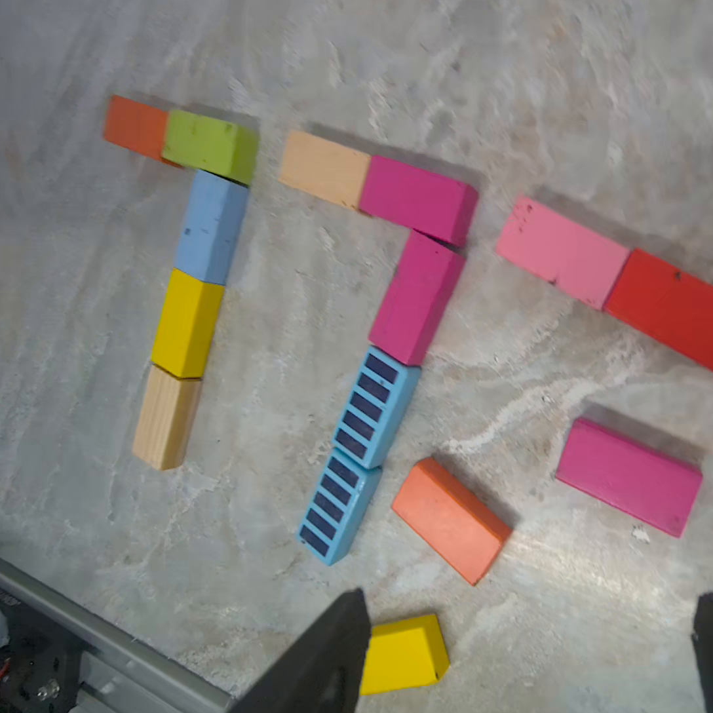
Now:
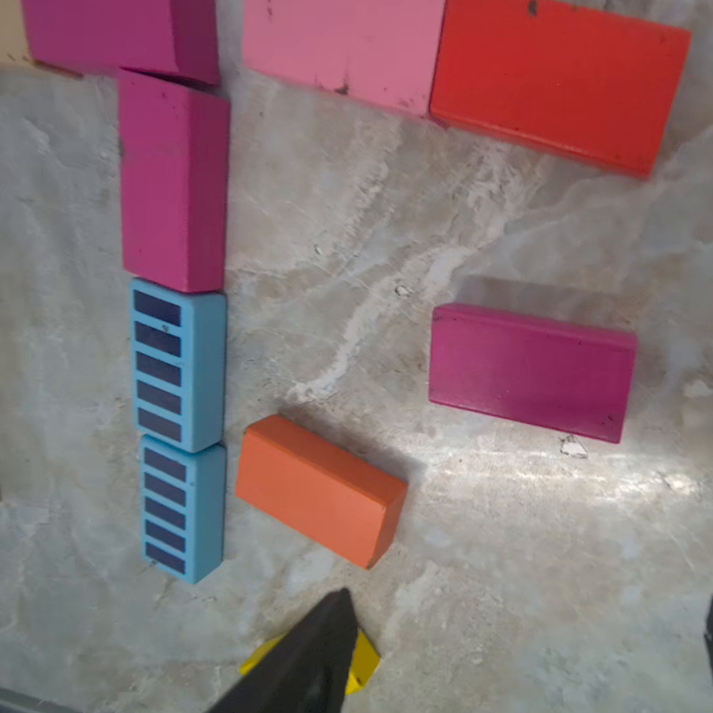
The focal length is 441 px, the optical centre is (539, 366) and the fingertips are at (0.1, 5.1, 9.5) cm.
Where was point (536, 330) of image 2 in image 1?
[639, 450]
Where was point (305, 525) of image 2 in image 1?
[436, 542]
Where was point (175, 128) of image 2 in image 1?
[437, 272]
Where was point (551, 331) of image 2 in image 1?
[648, 454]
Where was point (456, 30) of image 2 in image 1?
[630, 273]
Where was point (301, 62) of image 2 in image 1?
[531, 260]
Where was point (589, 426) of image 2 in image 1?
[661, 521]
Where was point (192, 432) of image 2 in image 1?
[372, 455]
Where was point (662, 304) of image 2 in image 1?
out of view
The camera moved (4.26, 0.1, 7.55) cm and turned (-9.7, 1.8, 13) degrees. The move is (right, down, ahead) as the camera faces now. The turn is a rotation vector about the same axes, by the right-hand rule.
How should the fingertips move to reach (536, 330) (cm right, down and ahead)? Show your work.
Match in image 1: (639, 450)
Lens distortion: small
With the camera's turn undone = (639, 450) rotated by (9.7, -1.8, -13) degrees = (631, 352)
Shift in x = 631 - 536 = 95 px
Pixels from centre = 631 - 539 = 92 px
Depth = (focal length · move right - pixels from centre · move ahead) / shift = (441 · 4.26 - 92 · 7.55) / 95 = (1878.66 - 694.6) / 95 = 1184.06 / 95 = 12.5 cm
Right of the camera = (x - centre x) · depth / focal length = (536 - 539) · 12.5 / 441 = -0.1 cm
Down from the camera = (y - centre y) · depth / focal length = (330 - 366) · 12.5 / 441 = -1.0 cm
From the fingertips = (right, down, depth) - fingertips = (-0.1, -1.0, 12.5) - (0.1, 5.1, 9.5) = (-0.2, -6.1, 3.0) cm
Between the fingers? no
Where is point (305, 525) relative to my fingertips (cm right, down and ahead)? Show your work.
Match in image 1: (436, 542)
Lens distortion: small
With the camera's turn undone = (436, 542) rotated by (9.7, -1.8, -13) degrees = (460, 480)
Shift in x = 460 - 305 = 155 px
Pixels from centre = 460 - 539 = -79 px
Depth = (focal length · move right - pixels from centre · move ahead) / shift = (441 · 4.26 - (-79) · 7.55) / 155 = (1878.66 - (-596.45)) / 155 = 2475.11 / 155 = 16.0 cm
Right of the camera ≈ -8.4 cm
Down from the camera ≈ 5.4 cm
From the fingertips = (right, down, depth) - fingertips = (-8.4, 5.4, 16.0) - (0.1, 5.1, 9.5) = (-8.5, 0.3, 6.5) cm
Between the fingers? no
